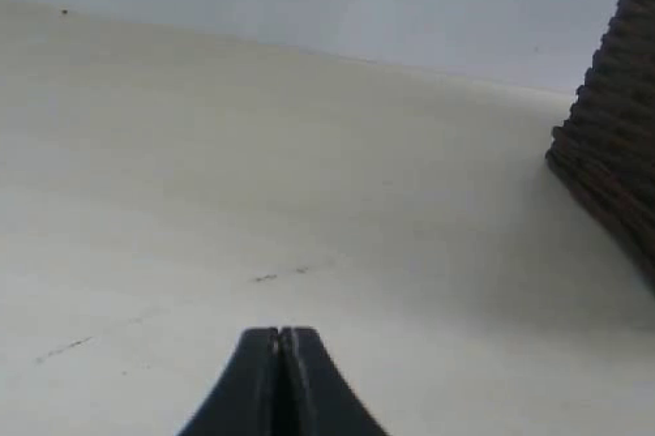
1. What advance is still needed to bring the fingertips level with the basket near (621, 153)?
354mm
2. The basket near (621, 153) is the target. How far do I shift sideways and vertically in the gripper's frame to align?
right: 250mm; down: 59mm
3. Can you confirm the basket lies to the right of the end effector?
yep
